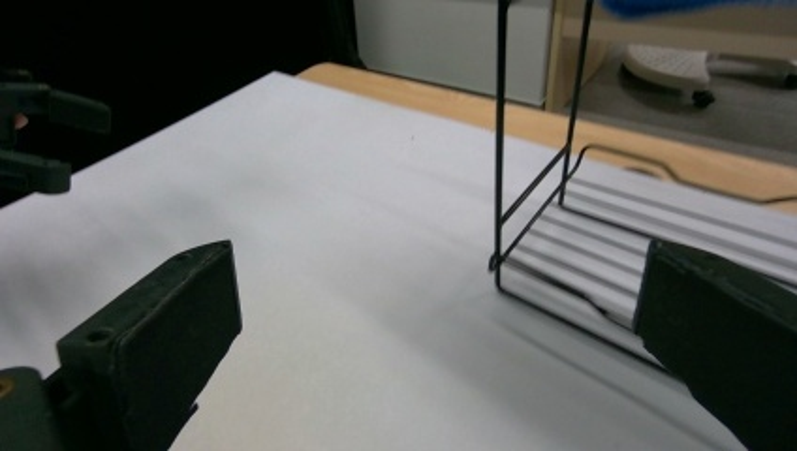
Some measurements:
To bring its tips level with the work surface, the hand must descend 16.5 centimetres.
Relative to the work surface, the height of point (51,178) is 12.3 centimetres.
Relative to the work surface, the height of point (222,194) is 0.0 centimetres.
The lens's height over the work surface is 24.8 centimetres.
